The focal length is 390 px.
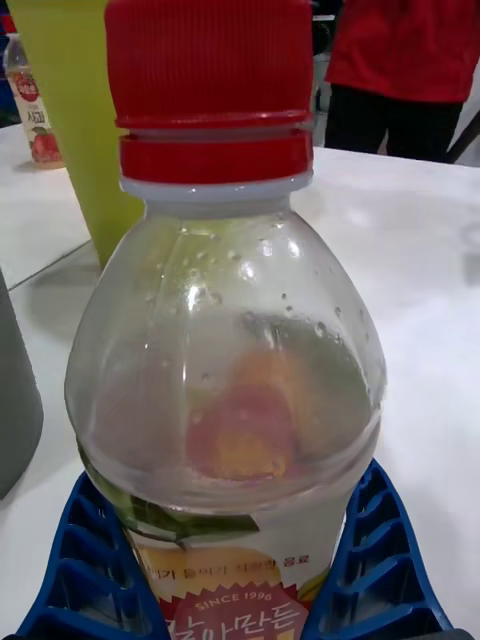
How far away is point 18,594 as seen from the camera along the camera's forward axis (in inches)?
7.17

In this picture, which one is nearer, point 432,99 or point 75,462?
point 75,462

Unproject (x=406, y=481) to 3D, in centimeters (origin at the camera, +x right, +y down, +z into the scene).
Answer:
(9.7, 9.2, 22.5)

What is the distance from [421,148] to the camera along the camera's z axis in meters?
1.181

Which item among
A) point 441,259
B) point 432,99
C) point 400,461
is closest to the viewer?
point 400,461

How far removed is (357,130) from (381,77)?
0.149m

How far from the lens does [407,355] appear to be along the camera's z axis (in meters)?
0.309

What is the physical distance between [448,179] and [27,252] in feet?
2.075

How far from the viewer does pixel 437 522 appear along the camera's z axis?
0.678ft

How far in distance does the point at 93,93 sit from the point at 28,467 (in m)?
0.251

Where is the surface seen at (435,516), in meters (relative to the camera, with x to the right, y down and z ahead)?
(0.106, 0.104, 0.209)

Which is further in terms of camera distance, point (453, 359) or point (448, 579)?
point (453, 359)

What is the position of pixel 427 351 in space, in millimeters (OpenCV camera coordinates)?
(150, 23, 312)

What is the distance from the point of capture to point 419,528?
204 mm

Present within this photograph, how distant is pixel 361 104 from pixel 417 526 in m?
1.247

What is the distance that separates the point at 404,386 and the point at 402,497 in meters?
0.088

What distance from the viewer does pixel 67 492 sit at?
22.1 centimetres

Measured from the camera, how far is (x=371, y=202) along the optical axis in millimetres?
560

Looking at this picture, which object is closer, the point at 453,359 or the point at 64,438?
the point at 64,438

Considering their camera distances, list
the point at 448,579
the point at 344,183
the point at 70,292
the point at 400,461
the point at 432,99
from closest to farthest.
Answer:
1. the point at 448,579
2. the point at 400,461
3. the point at 70,292
4. the point at 344,183
5. the point at 432,99

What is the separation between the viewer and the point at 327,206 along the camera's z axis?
1.795 feet

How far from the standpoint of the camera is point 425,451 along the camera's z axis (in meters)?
0.240

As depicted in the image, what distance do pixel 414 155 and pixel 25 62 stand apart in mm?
1067
